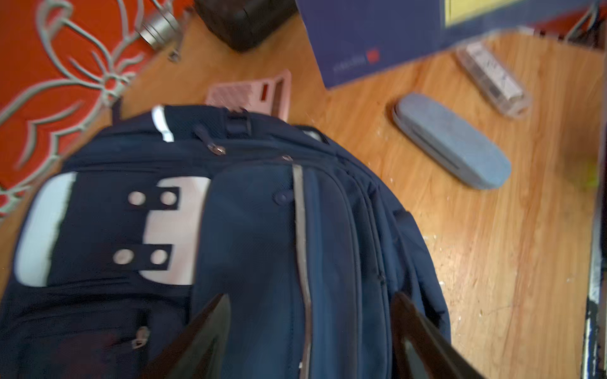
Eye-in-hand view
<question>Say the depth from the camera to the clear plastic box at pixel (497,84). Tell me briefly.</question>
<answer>Depth: 12.4 inches.</answer>
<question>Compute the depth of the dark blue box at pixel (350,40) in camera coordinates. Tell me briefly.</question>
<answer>5.1 inches or so.</answer>
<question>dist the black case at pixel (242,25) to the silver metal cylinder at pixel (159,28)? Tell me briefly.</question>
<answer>Approximately 6.4 inches.</answer>
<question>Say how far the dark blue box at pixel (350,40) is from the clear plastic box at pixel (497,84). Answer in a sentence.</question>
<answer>I get 12.7 inches.</answer>
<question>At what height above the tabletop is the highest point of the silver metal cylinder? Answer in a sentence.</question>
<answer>Its top is 1.7 inches up.</answer>
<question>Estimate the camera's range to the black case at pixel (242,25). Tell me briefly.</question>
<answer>Around 13.5 inches.</answer>
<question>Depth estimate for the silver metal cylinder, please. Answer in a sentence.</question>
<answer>I'd say 14.8 inches.</answer>
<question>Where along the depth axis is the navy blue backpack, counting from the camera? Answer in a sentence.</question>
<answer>That's 9.5 inches.</answer>
